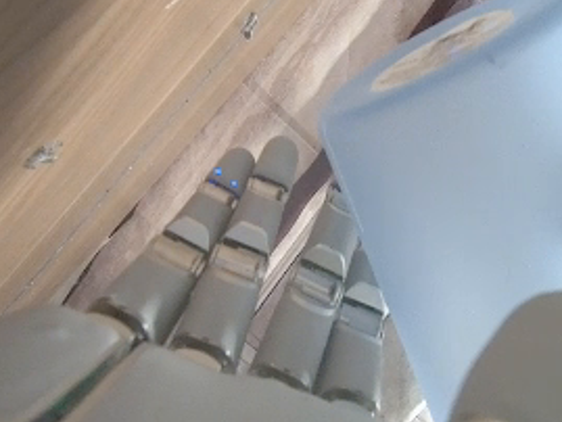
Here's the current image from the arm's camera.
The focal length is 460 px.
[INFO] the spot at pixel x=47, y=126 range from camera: 21.5 cm
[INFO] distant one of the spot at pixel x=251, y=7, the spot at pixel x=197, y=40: The spot at pixel x=251, y=7
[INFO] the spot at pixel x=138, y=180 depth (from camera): 55.2 cm
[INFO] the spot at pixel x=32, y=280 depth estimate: 45.3 cm
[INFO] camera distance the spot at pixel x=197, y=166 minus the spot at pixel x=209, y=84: 22.3 cm
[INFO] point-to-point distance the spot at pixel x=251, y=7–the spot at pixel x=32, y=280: 30.8 cm
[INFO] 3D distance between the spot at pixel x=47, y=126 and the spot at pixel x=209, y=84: 28.5 cm
